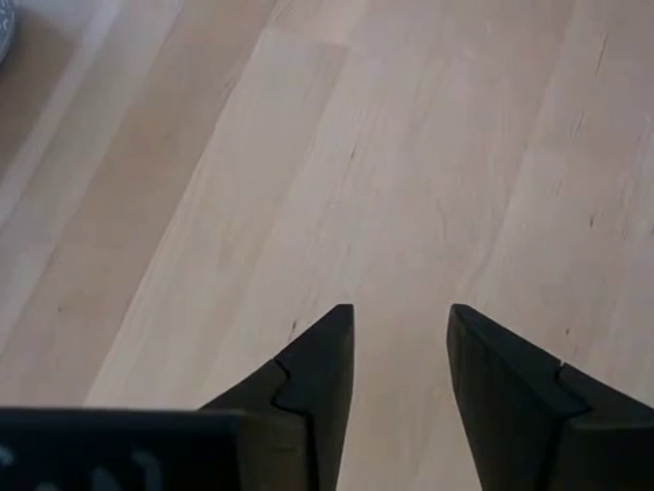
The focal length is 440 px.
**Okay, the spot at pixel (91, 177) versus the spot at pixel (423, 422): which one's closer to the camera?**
spot at pixel (423, 422)

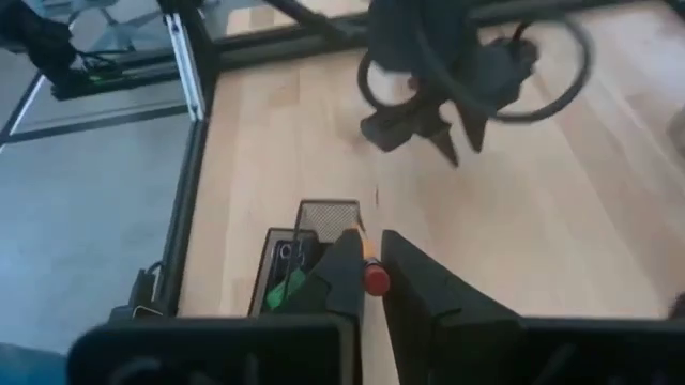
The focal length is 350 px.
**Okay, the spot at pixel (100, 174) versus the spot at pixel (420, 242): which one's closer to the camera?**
spot at pixel (420, 242)

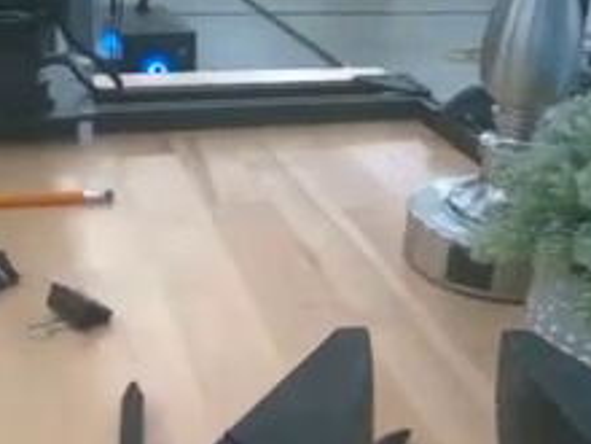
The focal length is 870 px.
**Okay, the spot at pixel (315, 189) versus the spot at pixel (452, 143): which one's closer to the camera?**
spot at pixel (315, 189)

